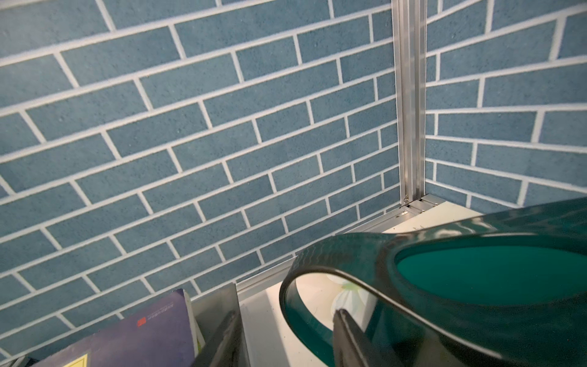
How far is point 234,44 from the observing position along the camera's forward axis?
0.272m

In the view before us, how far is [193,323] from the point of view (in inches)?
7.11

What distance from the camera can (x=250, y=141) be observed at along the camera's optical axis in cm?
31.5

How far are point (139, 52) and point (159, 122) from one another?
7.5cm

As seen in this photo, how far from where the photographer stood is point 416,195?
16.44 inches

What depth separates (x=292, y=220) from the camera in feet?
1.249

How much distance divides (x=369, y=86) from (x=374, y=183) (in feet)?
0.547

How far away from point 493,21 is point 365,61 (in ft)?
0.479

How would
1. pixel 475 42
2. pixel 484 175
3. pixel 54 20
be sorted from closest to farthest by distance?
pixel 54 20
pixel 475 42
pixel 484 175

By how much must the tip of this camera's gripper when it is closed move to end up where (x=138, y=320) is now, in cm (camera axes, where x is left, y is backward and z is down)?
(13.1, -8.6, 5.2)

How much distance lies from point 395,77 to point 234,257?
40.5 cm

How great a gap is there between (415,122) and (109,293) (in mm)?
576

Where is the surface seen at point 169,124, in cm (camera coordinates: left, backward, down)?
(15.8, -27.7, -9.1)

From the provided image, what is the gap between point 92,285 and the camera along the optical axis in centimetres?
31.3

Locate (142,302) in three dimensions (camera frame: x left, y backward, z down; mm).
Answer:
(243, -346, 167)

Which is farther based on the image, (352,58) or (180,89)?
(352,58)

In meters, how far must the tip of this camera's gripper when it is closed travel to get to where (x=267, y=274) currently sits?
0.281

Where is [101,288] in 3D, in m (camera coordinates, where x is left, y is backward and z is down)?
(0.287, -0.318, 0.132)

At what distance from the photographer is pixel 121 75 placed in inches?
9.72

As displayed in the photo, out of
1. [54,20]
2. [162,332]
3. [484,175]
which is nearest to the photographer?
[162,332]

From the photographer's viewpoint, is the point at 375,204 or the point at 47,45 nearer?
the point at 47,45

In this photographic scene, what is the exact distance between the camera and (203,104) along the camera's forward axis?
281 mm

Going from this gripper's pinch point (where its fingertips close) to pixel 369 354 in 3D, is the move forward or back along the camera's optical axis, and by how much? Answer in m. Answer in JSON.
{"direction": "back", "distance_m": 0.030}

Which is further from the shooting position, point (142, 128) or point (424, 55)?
point (424, 55)

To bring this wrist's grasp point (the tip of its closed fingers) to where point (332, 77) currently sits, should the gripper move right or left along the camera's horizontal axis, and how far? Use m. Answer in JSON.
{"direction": "right", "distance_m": 0.071}

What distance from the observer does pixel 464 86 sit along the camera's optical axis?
29.3 centimetres

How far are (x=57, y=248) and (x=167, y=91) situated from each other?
25.3 cm
